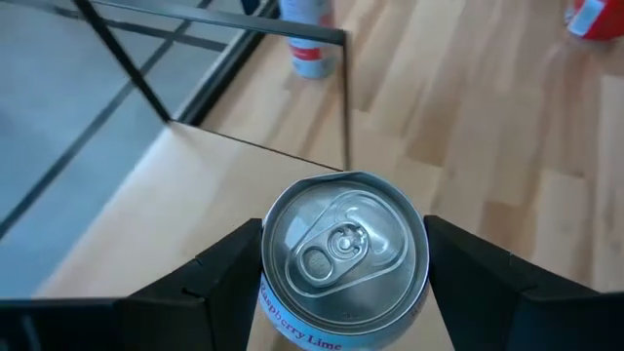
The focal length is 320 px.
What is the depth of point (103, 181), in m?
1.43
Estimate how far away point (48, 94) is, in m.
1.82
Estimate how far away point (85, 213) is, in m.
1.36
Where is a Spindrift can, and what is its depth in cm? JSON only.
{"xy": [345, 247], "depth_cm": 9.9}
